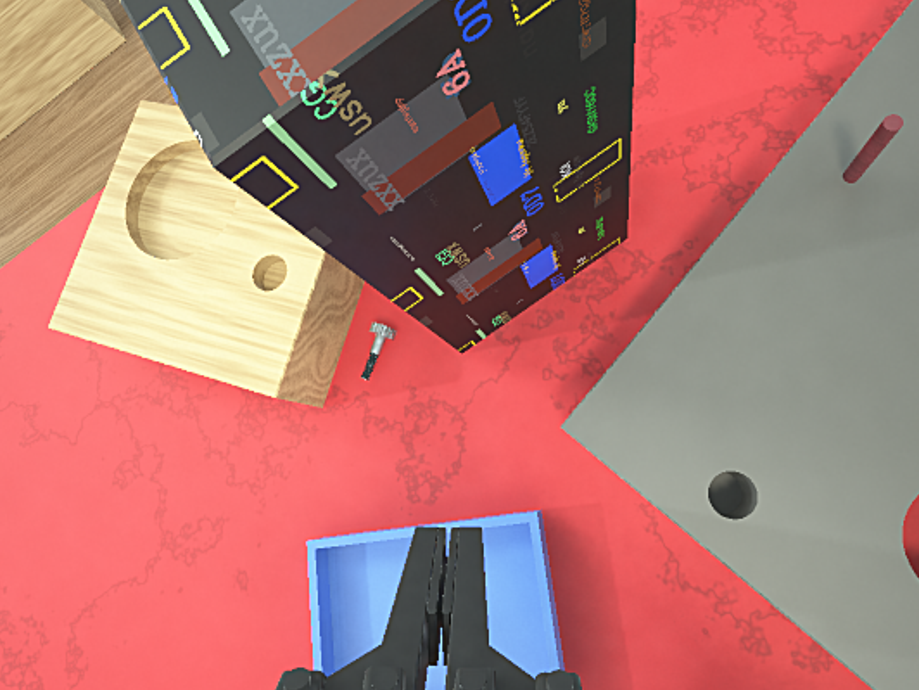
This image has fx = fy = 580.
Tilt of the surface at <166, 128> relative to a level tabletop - 0 deg
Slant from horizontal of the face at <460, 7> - 90 deg
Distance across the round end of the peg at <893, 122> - 0.4 cm
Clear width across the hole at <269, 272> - 1.3 cm
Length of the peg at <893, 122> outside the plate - 2.7 cm
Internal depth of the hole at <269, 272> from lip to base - 0.6 cm
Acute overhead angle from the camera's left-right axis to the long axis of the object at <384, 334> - 69 deg
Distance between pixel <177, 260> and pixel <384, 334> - 7.7 cm
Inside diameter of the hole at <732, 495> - 1.3 cm
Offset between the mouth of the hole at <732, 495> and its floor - 2.0 cm
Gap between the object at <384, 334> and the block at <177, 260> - 1.1 cm
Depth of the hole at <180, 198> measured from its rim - 0.6 cm
